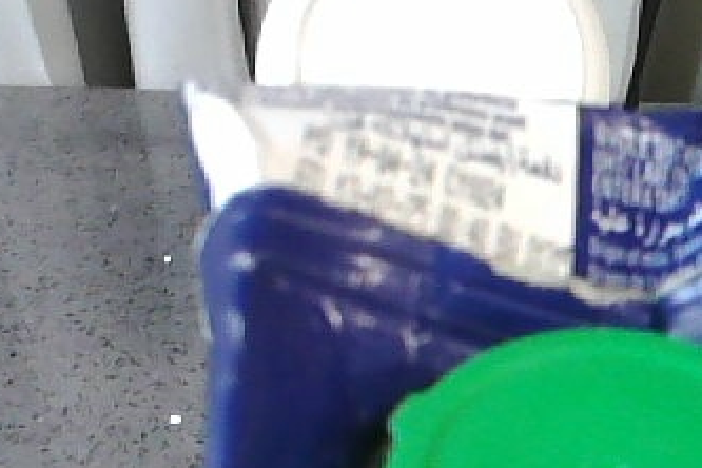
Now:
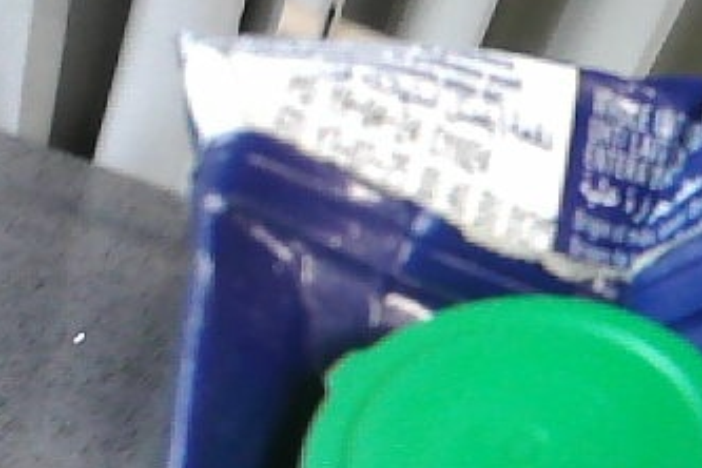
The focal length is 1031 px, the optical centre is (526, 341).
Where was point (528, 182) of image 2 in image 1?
moved
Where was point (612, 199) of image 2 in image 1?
moved
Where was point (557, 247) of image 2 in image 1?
moved
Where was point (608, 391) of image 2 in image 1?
moved
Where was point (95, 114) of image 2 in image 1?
[119, 37]
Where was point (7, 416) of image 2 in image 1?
[116, 354]
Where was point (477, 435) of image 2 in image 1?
moved
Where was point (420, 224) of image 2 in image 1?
moved
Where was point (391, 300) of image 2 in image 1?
moved
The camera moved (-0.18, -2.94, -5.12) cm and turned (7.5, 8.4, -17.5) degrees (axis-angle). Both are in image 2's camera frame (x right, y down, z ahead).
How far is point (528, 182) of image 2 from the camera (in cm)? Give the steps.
Match in image 1: it moved, so can't triangulate
Depth by eye ≈ 9.0 cm
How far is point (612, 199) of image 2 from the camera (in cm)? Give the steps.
Match in image 1: it moved, so can't triangulate
Depth by eye ≈ 9.2 cm
